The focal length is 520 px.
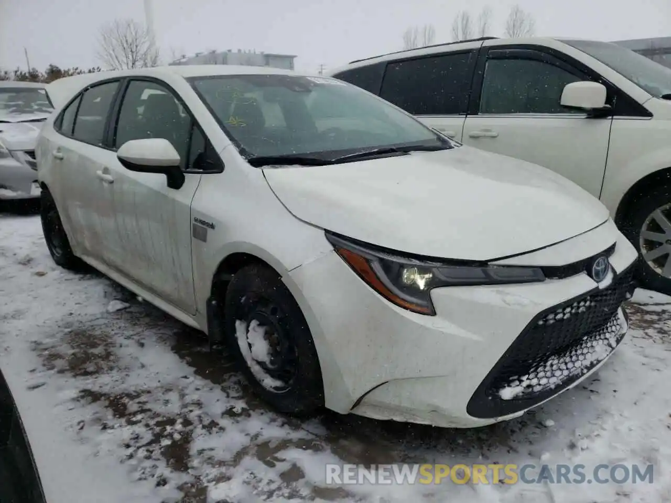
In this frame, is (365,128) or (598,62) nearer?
(365,128)

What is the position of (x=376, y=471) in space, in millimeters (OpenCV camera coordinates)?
(157, 842, 2004)

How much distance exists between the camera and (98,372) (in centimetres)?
276

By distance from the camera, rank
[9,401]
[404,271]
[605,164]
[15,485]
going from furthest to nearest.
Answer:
[605,164], [404,271], [9,401], [15,485]

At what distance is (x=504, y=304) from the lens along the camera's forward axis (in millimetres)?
1763

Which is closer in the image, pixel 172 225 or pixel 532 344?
pixel 532 344

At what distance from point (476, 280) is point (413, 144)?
127 cm

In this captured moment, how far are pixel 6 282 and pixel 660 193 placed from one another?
4.77 m

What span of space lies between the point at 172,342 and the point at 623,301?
2.36 m

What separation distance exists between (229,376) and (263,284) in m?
0.79

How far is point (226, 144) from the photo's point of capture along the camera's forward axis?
2.44 metres

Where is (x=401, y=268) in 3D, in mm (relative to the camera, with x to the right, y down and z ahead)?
(227, 59, 1808)

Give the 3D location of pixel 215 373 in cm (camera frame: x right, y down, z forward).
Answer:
(-62, 63, 272)

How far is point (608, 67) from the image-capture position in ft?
11.5

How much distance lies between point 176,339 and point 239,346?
0.89 metres

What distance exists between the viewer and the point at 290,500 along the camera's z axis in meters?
1.87

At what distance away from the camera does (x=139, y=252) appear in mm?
2982

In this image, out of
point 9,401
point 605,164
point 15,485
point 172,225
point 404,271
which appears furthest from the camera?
point 605,164

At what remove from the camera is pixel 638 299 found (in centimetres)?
336

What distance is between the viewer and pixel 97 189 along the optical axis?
3.29 meters

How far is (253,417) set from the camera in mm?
2334

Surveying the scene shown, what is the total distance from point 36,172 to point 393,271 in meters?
6.03

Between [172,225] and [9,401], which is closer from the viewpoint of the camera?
[9,401]
